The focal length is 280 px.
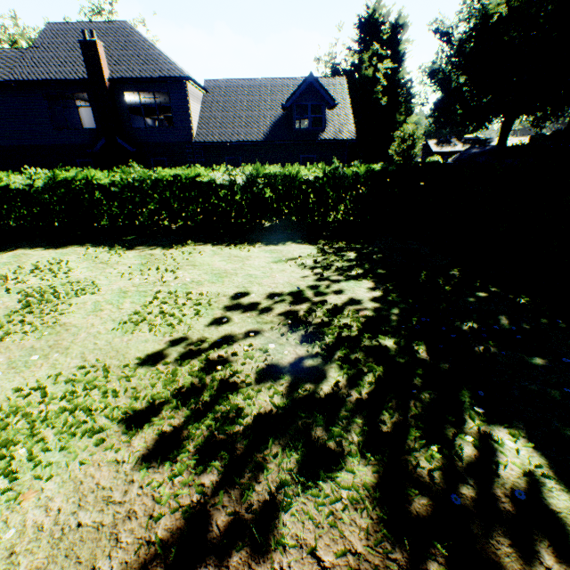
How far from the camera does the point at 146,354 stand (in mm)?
4660

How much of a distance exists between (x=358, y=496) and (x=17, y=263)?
10.7 metres

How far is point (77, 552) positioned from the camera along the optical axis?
7.55 ft

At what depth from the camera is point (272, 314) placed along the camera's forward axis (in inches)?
215

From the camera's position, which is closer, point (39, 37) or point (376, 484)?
point (376, 484)

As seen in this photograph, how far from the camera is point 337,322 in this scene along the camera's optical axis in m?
5.05

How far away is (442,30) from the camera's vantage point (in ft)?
167

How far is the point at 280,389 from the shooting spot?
3.71 m

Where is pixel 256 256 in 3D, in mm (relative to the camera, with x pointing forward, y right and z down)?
(8492, -862, -836)

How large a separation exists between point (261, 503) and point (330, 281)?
15.8ft

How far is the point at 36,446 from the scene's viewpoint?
3.19m

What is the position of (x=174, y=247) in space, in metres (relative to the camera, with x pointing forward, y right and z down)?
(9.63, -3.75, -1.28)

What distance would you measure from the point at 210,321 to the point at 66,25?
1086 inches

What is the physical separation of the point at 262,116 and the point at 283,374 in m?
20.2

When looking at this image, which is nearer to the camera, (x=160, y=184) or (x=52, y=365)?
(x=52, y=365)

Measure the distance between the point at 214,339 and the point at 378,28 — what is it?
187ft

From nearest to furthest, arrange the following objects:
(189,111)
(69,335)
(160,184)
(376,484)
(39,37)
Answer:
1. (376,484)
2. (69,335)
3. (160,184)
4. (189,111)
5. (39,37)

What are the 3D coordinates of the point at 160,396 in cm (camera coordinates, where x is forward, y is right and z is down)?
(377, -164, 148)

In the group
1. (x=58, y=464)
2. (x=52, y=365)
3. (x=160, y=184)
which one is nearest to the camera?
(x=58, y=464)

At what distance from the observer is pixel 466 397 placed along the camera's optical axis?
347 centimetres

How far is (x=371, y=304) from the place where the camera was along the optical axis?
5719 mm

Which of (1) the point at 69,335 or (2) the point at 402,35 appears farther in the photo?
(2) the point at 402,35

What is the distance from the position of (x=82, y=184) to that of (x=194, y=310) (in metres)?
8.55
